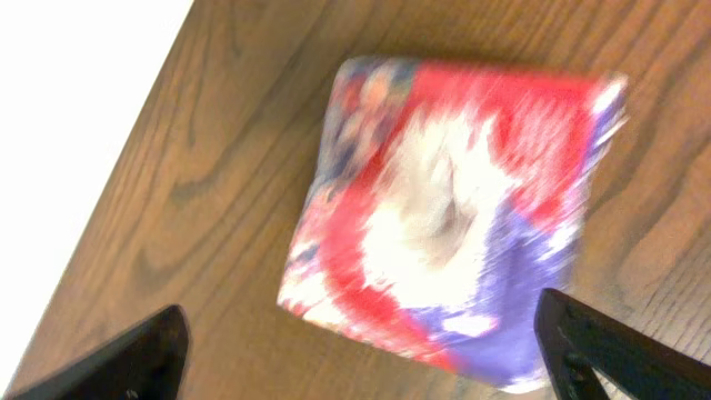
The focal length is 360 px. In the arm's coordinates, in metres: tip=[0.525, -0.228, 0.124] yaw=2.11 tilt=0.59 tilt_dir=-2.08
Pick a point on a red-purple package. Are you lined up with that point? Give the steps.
Red-purple package: pixel (436, 240)
Spot straight below the gripper: (402, 288)
Offset right in the picture ~ 0.015 m
Offset up in the picture ~ 0.021 m
Picture right, in the arm's axes = (cos(yaw), sin(yaw)) = (cos(2.11), sin(2.11)) = (-0.513, 0.858)
Picture up, in the arm's axes = (-sin(yaw), cos(yaw)) = (-0.858, -0.513)
Move = offset right * picture right + offset up * picture up = 0.015 * (-0.513, 0.858) + 0.021 * (-0.858, -0.513) = (-0.026, 0.002) m
New position = tip + move = (0.525, -0.228) + (-0.026, 0.002) = (0.499, -0.226) m
Length of the move = sqrt((-0.026)**2 + 0.002**2) = 0.026 m
Lined up (within 0.02 m)? 0.026 >= 0.02, so no
